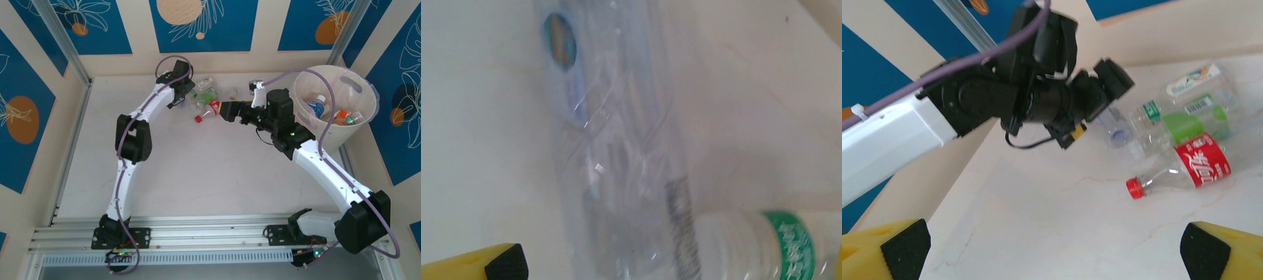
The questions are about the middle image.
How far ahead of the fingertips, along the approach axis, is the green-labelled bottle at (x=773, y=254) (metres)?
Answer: 0.033 metres.
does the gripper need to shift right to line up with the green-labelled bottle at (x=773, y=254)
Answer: Yes.
